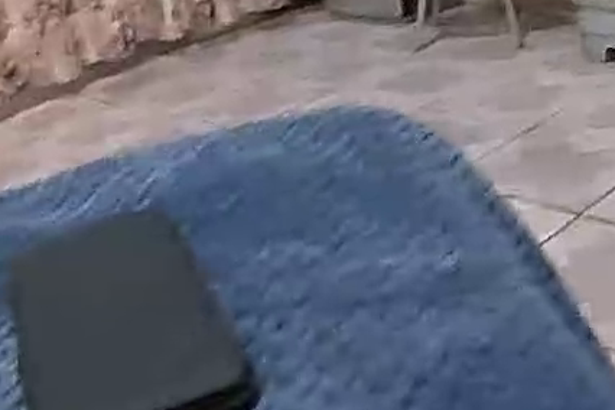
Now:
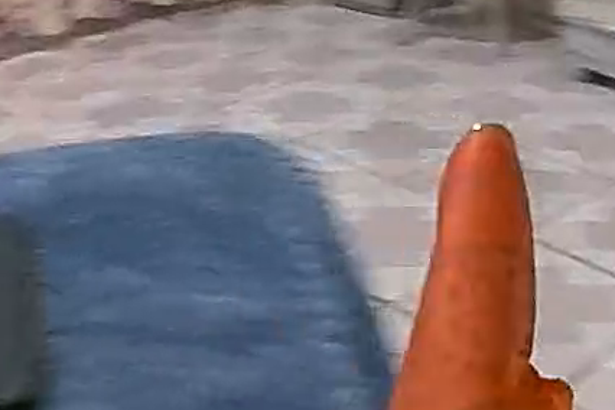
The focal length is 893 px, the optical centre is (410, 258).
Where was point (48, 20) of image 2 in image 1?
[58, 68]
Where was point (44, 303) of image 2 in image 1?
[214, 289]
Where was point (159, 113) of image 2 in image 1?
hidden
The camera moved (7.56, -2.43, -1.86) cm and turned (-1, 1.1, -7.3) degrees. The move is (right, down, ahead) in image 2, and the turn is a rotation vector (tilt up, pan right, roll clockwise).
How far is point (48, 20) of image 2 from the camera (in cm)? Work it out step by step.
Same point in image 1: (58, 68)
Lens distortion: too large to triangulate
Depth: about 256.4 cm
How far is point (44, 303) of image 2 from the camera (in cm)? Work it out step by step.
Same point in image 1: (214, 289)
Lens distortion: too large to triangulate
Depth: about 37.1 cm
